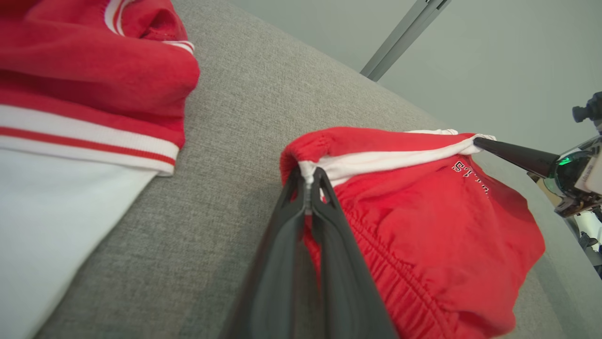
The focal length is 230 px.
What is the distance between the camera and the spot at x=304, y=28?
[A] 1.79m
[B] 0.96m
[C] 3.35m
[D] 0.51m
D
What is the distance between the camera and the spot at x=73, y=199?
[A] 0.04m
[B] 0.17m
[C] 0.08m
C
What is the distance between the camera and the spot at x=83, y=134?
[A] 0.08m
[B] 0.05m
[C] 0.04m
A
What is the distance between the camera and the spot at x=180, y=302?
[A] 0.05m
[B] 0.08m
B
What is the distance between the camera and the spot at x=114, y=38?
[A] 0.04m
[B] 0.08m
B
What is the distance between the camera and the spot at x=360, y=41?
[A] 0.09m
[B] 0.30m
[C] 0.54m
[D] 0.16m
C
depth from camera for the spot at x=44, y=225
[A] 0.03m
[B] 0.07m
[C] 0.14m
B
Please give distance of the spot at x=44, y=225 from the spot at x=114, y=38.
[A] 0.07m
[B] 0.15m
A
